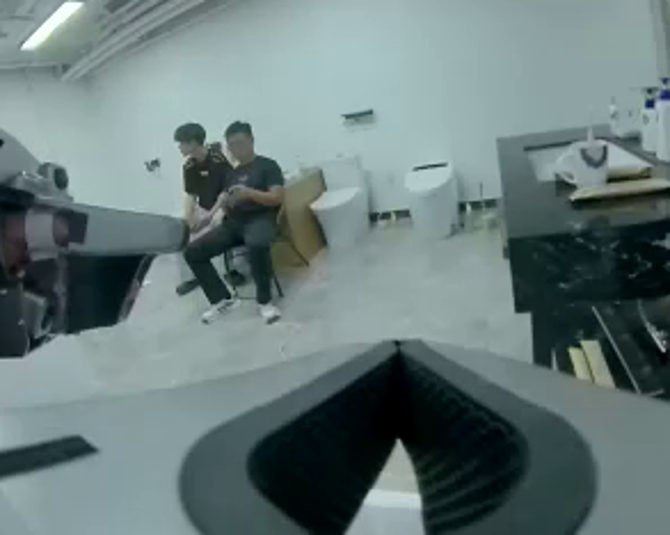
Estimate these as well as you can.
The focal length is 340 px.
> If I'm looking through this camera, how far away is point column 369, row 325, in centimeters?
194.9cm
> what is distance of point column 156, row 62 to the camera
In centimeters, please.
345.7cm
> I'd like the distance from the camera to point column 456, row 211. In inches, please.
106.8in
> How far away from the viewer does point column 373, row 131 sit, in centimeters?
293.3cm
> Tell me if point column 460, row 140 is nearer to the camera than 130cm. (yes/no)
no
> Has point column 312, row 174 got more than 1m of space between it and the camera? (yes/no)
yes
